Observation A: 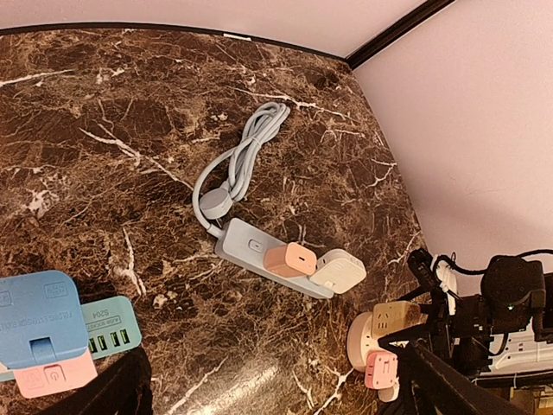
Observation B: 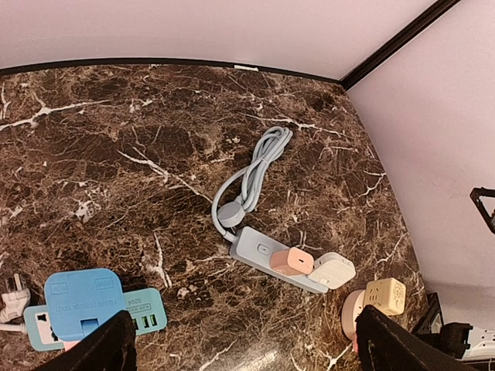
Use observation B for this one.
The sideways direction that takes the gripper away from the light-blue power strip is right.
